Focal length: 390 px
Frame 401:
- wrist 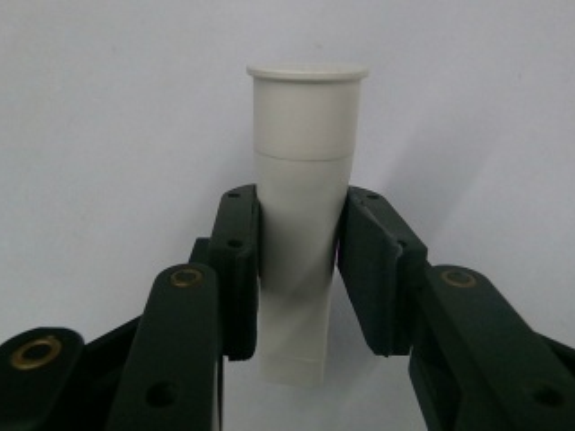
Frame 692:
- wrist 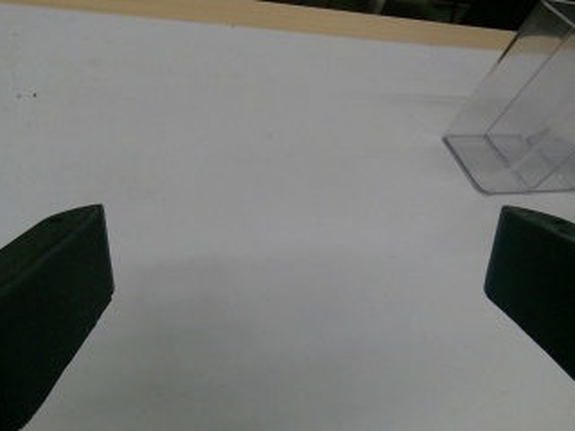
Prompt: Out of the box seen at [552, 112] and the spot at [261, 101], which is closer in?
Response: box seen at [552, 112]

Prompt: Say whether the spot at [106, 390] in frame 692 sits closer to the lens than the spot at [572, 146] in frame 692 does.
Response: yep

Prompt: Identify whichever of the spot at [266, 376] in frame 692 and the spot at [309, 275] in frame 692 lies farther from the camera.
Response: spot at [309, 275] in frame 692

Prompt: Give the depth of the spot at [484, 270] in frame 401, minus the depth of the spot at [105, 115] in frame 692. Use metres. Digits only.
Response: -0.083

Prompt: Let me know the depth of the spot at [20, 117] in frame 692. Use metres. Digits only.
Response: 0.212

